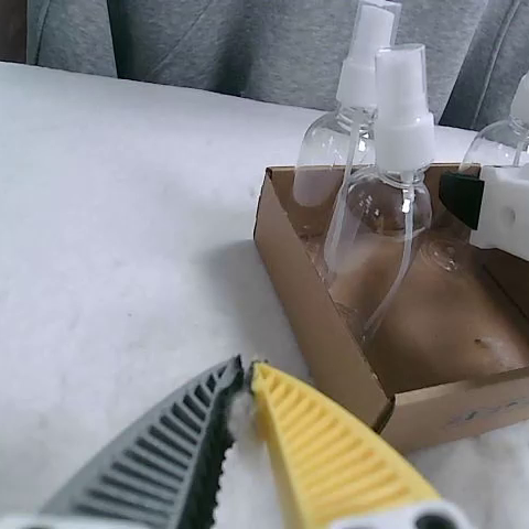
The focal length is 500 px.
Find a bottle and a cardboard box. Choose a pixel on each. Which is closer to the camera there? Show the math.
Bottle: pixel (381, 217), depth ≈ 21.2 cm
Cardboard box: pixel (506, 342), depth ≈ 29.6 cm
Comparison: 21.2 < 29.6
Closer to the camera: bottle
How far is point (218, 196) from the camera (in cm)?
34.5
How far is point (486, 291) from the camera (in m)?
0.326
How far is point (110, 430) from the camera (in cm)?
21.2
